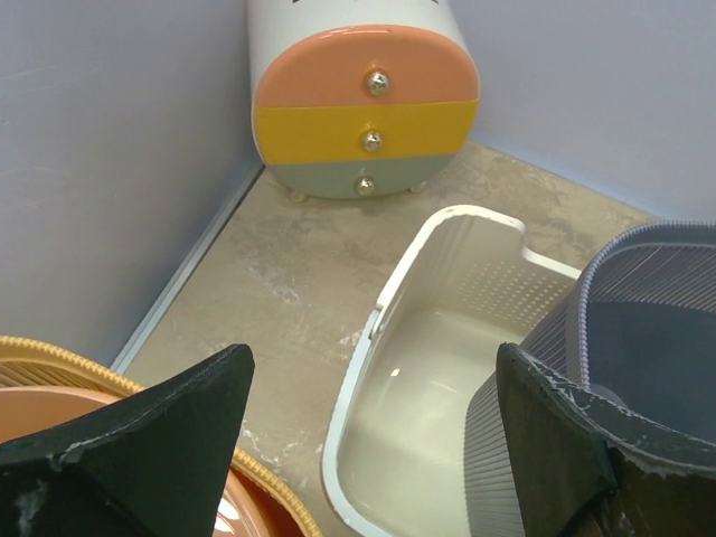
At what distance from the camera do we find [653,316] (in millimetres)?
372

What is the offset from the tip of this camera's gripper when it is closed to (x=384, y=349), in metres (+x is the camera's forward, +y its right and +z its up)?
(0.387, 0.024, -0.065)

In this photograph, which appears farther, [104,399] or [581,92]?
[581,92]

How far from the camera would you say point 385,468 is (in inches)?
19.07

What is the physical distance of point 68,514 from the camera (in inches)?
2.63

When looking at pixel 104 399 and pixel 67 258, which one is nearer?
pixel 104 399

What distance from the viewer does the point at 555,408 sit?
0.090 m

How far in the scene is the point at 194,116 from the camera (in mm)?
526

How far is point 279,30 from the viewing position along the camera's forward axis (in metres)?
0.433

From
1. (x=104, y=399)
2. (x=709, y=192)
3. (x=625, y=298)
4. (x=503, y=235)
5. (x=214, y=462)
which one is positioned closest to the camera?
(x=214, y=462)

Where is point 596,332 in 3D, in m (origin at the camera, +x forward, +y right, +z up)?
(0.408, 0.212, -0.057)

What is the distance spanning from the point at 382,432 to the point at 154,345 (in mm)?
257

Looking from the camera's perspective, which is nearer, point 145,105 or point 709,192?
point 145,105

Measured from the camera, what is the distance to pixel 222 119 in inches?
22.52

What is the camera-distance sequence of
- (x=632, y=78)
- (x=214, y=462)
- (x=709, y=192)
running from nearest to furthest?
1. (x=214, y=462)
2. (x=632, y=78)
3. (x=709, y=192)

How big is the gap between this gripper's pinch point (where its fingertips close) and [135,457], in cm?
7.8

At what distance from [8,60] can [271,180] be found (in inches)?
12.58

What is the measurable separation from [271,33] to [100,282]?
0.291m

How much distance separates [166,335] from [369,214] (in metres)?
0.275

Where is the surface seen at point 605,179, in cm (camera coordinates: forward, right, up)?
(65.4, 35.2, 12.6)

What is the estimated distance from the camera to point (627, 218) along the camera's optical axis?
0.645 meters

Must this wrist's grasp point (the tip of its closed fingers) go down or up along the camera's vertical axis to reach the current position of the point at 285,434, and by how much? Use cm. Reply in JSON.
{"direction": "down", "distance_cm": 14.3}

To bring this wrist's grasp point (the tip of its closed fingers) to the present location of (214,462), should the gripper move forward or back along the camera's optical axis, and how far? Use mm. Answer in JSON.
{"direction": "back", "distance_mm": 32}

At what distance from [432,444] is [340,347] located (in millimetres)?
143

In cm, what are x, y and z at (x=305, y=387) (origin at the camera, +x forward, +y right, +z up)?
(51.6, -5.4, -12.6)

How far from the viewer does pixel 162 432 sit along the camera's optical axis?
9.2cm

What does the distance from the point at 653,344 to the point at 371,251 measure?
1.056ft
